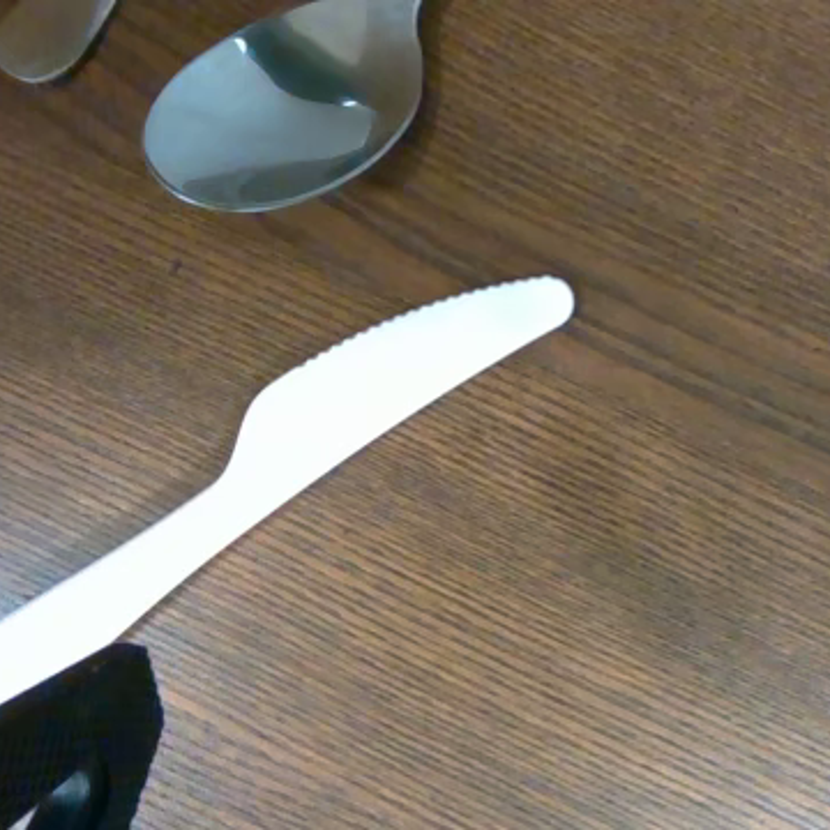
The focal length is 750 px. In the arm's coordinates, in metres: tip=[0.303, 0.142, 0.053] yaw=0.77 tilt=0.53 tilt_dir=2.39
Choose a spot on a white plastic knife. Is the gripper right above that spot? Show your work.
White plastic knife: at (259, 450)
Spot straight below the gripper: (520, 597)
Error right in the picture ~ -0.057 m
Error up in the picture ~ 0.030 m
Picture right, in the arm's axes = (cos(yaw), sin(yaw)) = (cos(0.77), sin(0.77)) = (0.718, 0.696)
Picture up, in the arm's axes = (-sin(yaw), cos(yaw)) = (-0.696, 0.718)
Move = error right * picture right + error up * picture up = -0.057 * (0.718, 0.696) + 0.030 * (-0.696, 0.718) = (-0.062, -0.018) m
Goal = tip + move = (0.303, 0.142) + (-0.062, -0.018) = (0.241, 0.124) m
Distance to move = sqrt((-0.062)**2 + (-0.018)**2) = 0.065 m
Lined up (within 0.02 m)? 0.065 >= 0.02, so no
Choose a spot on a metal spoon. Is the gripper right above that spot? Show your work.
Metal spoon: at (287, 116)
Spot straight below the gripper: (520, 597)
Error right in the picture ~ -0.048 m
Error up in the picture ~ 0.097 m
Picture right, in the arm's axes = (cos(yaw), sin(yaw)) = (cos(0.77), sin(0.77)) = (0.718, 0.696)
Picture up, in the arm's axes = (-sin(yaw), cos(yaw)) = (-0.696, 0.718)
Move = error right * picture right + error up * picture up = -0.048 * (0.718, 0.696) + 0.097 * (-0.696, 0.718) = (-0.102, 0.036) m
Goal = tip + move = (0.303, 0.142) + (-0.102, 0.036) = (0.201, 0.178) m
Distance to move = sqrt((-0.102)**2 + 0.036**2) = 0.108 m
Lined up (within 0.02 m)? 0.108 >= 0.02, so no
